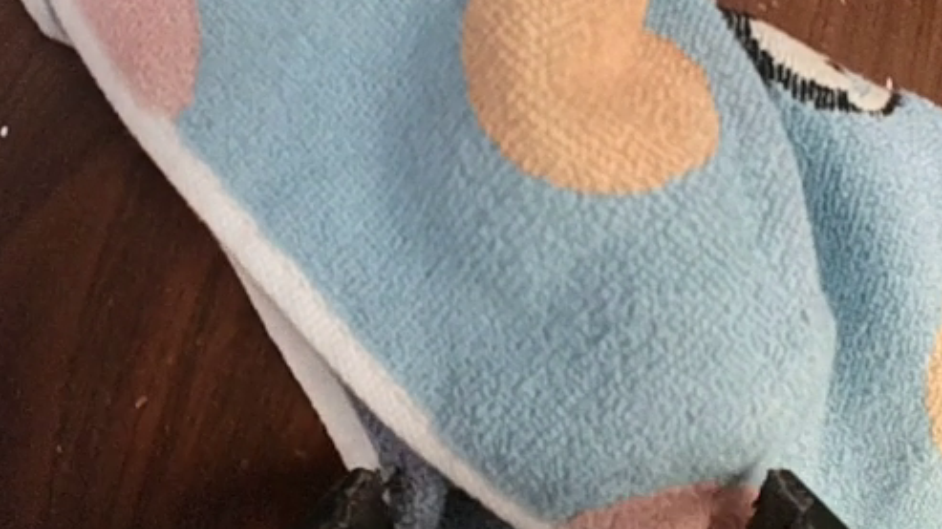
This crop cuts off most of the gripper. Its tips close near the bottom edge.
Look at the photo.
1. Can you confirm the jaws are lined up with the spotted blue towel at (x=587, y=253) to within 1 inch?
Nope.
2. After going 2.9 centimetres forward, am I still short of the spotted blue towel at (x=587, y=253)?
Nope.
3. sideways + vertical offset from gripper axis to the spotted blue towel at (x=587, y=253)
Right: 0.2 centimetres, up: 4.0 centimetres.
